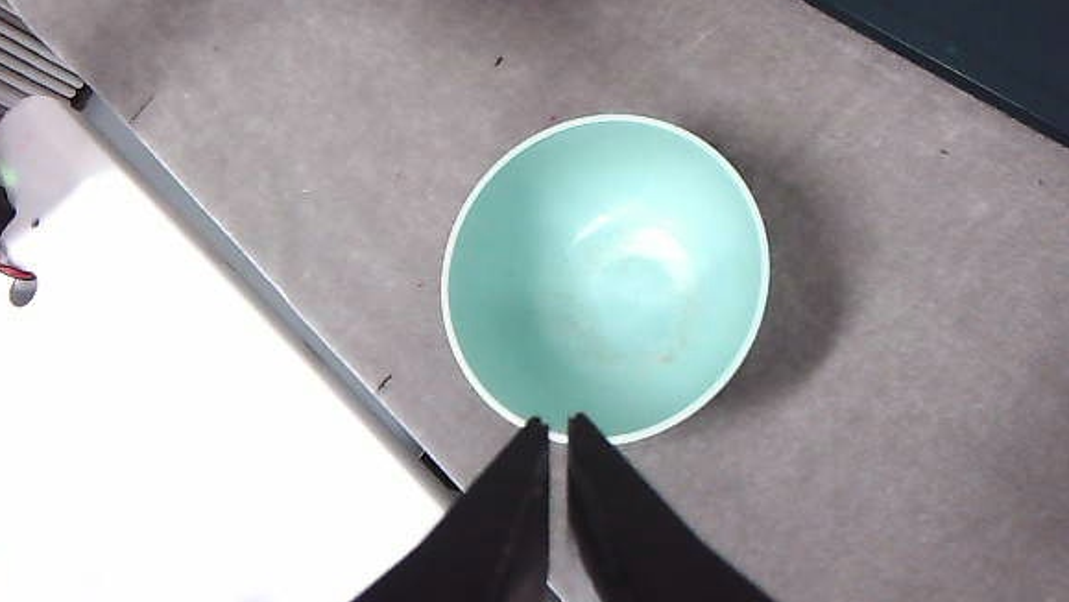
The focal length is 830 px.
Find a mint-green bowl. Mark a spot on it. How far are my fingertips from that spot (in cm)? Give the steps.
Where the fingertips would meet: pixel (560, 444), depth: about 12.3 cm
Mint-green bowl: pixel (606, 274), depth: about 35.0 cm
Ahead = object depth - fingertip depth = 35.0 - 12.3 = 22.7 cm
Right of the fingertips: about 2.1 cm
Down from the fingertips: about -1.7 cm
Straight-line distance = sqrt(ahead^2 + right^2 + down^2) = sqrt(22.7^2 + 2.1^2 + (-1.7)^2) = 22.9 cm
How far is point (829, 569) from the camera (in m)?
0.296
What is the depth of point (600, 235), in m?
0.351
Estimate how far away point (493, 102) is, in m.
0.393
